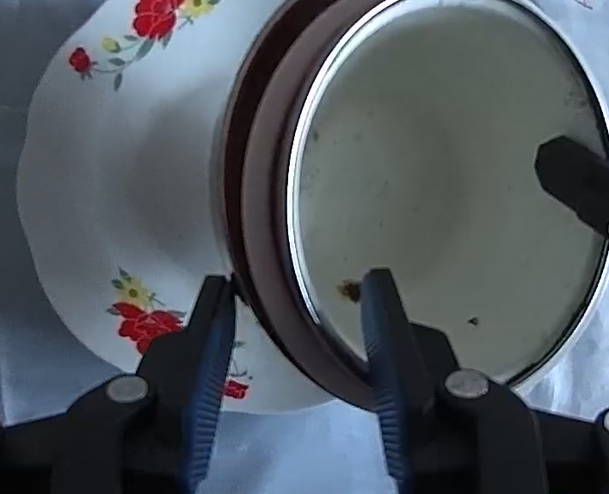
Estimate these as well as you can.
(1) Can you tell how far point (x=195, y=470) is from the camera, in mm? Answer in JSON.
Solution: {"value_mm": 78}
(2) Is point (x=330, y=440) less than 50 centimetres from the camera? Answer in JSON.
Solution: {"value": true}
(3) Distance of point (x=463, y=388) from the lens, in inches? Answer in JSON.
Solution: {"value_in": 3.3}
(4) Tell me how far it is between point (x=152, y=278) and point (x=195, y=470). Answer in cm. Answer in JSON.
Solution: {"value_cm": 13.0}
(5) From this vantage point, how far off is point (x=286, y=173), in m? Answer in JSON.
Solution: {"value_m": 0.105}
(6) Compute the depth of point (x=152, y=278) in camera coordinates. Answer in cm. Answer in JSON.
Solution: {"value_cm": 20.0}
